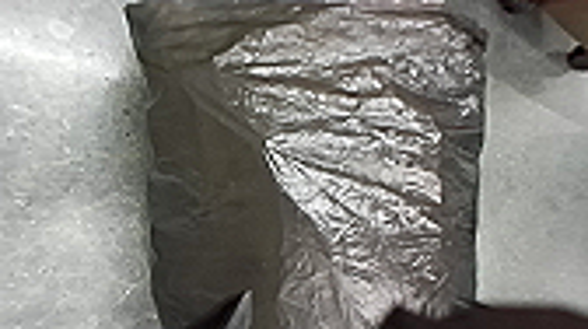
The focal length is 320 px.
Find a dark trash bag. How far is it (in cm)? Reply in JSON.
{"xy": [316, 113], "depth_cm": 19.4}
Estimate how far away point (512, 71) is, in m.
0.792
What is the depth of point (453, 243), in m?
0.222
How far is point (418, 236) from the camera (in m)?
0.208
